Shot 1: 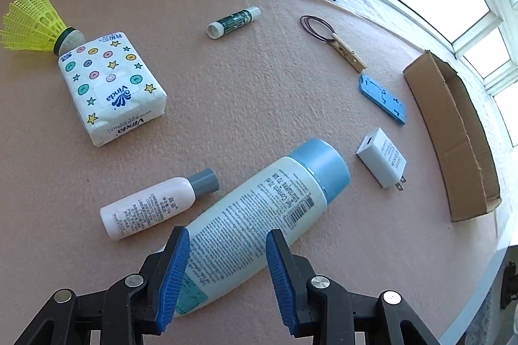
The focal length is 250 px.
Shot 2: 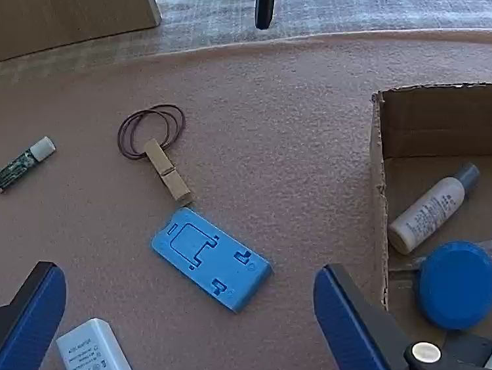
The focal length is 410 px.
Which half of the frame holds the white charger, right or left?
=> left
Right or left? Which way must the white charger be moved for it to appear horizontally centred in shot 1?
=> left
